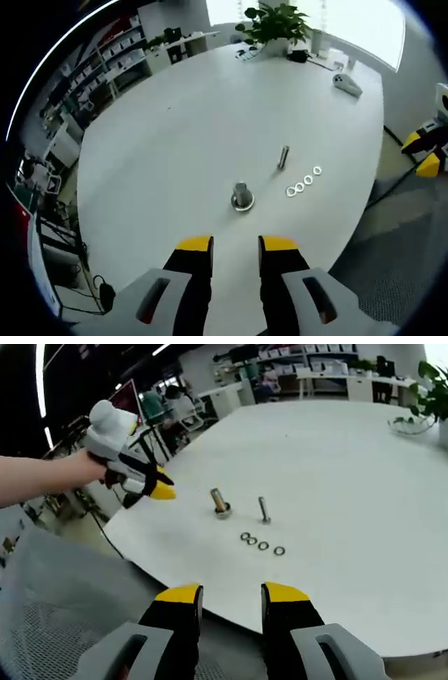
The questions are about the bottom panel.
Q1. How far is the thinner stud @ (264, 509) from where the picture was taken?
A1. 317 millimeters

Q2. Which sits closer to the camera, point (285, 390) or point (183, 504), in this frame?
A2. point (183, 504)

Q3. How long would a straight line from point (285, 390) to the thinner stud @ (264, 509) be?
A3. 4919 millimeters

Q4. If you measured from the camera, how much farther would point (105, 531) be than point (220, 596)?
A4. 269 millimeters

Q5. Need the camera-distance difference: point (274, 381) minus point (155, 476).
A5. 3159 millimeters

